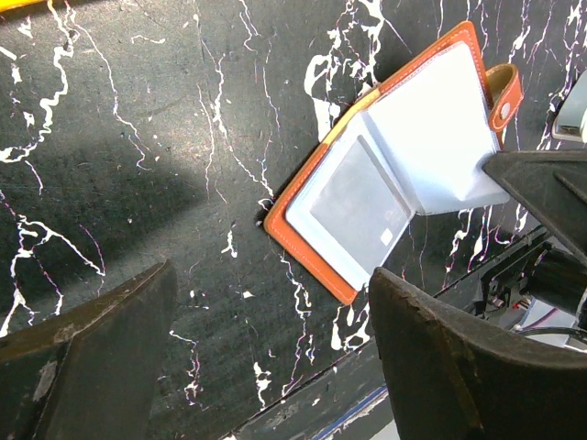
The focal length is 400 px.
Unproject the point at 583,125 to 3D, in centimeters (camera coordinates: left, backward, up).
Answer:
(-26.7, -37.4, 8.7)

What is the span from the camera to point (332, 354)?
0.294 m

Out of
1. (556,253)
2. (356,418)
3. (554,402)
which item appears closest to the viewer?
(554,402)

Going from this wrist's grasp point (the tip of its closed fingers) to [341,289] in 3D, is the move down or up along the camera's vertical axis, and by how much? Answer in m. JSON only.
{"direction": "down", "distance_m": 0.026}

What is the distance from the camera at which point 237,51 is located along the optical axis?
174mm

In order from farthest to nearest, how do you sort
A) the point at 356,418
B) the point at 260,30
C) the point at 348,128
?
the point at 356,418
the point at 348,128
the point at 260,30

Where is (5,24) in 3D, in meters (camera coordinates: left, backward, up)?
(0.093, -0.123, 0.063)

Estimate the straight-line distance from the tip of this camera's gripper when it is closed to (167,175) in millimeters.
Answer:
65

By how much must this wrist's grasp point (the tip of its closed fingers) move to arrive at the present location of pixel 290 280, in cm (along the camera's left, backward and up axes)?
(-0.7, -9.2, -1.7)

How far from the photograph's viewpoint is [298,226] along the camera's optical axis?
0.720ft

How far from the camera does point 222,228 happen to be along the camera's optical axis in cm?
19.9

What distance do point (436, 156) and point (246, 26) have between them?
131 mm

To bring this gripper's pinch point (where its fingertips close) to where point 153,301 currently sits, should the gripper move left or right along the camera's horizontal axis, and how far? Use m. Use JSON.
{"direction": "left", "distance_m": 0.034}

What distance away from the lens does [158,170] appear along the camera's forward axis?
0.169 meters

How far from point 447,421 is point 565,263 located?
1.419 feet

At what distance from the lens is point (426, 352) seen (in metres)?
0.093

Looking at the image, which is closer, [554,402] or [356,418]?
[554,402]

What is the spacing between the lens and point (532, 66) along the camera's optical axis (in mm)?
329

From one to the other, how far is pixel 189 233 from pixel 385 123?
12.1cm

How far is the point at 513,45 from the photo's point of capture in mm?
303

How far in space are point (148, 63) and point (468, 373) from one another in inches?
5.88

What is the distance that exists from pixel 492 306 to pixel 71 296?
41.9 cm

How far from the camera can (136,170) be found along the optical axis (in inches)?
6.43

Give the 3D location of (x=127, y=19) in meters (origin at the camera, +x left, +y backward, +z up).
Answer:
(0.061, -0.144, 0.074)

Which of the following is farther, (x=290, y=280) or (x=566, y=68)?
(x=566, y=68)

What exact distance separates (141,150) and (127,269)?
2.14 inches

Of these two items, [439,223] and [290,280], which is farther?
[439,223]
